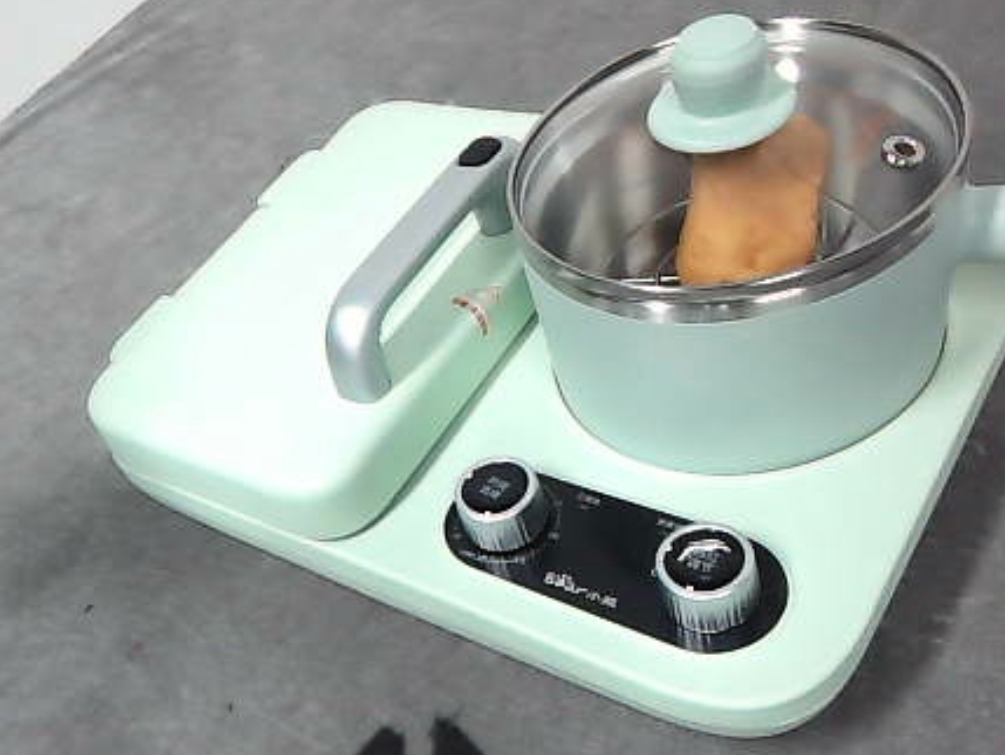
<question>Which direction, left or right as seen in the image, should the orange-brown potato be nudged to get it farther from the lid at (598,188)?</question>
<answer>Right</answer>
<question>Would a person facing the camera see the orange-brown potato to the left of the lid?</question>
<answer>Yes</answer>
